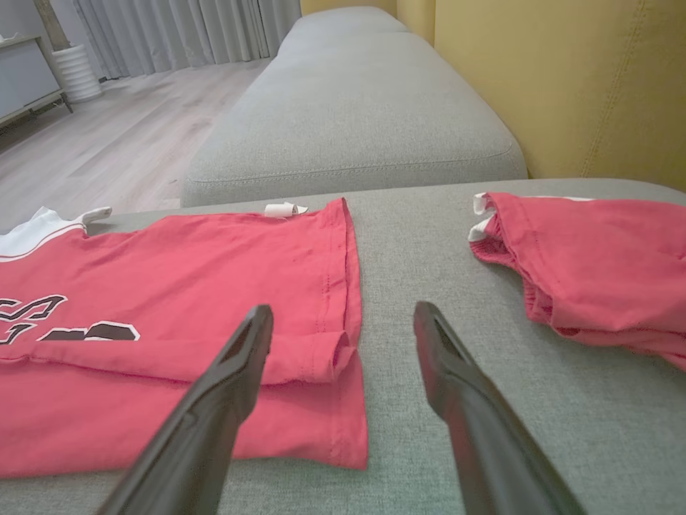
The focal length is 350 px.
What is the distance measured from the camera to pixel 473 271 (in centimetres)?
25.3

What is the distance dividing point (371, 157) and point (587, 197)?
0.28 metres

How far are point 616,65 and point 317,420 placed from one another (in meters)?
0.51

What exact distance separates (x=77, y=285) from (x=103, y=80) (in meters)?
4.14

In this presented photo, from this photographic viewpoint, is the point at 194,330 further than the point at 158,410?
Yes

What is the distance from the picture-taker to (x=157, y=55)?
331.8 centimetres

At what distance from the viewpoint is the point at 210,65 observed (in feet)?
10.97

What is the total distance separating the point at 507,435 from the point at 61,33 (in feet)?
12.26

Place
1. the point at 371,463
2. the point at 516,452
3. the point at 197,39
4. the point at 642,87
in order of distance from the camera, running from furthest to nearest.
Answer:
the point at 197,39
the point at 642,87
the point at 371,463
the point at 516,452

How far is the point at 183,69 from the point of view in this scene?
3369 millimetres

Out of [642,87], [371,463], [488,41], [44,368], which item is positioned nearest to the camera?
[371,463]

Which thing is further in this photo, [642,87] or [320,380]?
[642,87]

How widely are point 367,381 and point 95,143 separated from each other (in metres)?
2.26

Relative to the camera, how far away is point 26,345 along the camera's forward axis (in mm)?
218

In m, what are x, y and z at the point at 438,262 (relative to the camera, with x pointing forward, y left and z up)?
(0.264, -0.071, -0.004)

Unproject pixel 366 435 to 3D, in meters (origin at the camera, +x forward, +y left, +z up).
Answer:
(0.156, -0.011, -0.082)

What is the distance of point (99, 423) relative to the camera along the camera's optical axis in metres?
0.18

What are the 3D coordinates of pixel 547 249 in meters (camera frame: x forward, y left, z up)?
(0.207, -0.120, 0.004)

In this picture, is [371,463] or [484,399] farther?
[371,463]

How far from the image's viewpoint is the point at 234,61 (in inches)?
130.72

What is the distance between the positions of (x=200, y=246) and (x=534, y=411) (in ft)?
0.88

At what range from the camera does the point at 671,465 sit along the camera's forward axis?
14.7 cm

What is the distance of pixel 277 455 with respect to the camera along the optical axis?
0.504ft
